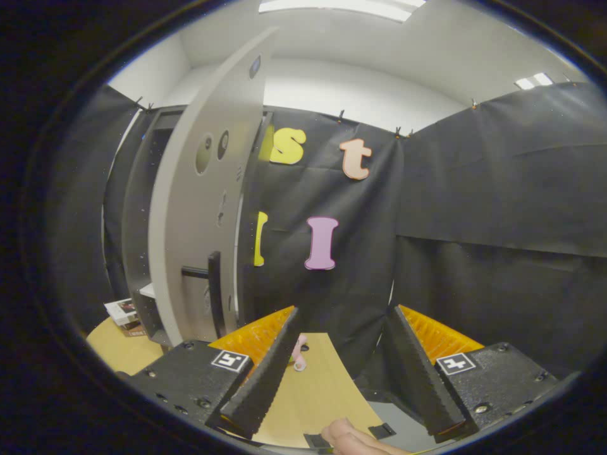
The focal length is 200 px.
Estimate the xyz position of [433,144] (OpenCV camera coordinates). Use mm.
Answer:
(600, -473, 755)

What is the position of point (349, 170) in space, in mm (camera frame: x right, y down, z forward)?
(228, -339, 1002)

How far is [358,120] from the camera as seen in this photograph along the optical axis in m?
1.059

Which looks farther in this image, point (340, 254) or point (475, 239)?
point (340, 254)

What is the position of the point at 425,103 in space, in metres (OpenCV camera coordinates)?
(0.872, -1.137, 1.083)

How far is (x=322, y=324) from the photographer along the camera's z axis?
992 millimetres

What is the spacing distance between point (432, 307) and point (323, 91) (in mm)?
1564

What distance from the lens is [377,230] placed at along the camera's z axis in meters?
0.995

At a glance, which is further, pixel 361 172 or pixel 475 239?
pixel 361 172

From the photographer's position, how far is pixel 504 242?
1.293 feet

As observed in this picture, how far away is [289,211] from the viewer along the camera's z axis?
0.991 metres

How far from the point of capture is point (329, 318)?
99.3 cm

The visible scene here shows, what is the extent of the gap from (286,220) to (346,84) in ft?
3.855

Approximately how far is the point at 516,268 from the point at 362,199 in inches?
31.24

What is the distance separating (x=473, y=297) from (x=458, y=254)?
0.670 ft

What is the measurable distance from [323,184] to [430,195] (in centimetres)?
52.0

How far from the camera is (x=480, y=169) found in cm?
49.5

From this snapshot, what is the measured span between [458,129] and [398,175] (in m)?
0.468

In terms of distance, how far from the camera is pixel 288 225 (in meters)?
0.992

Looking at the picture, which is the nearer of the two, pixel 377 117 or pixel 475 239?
pixel 475 239

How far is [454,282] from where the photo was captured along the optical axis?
590mm
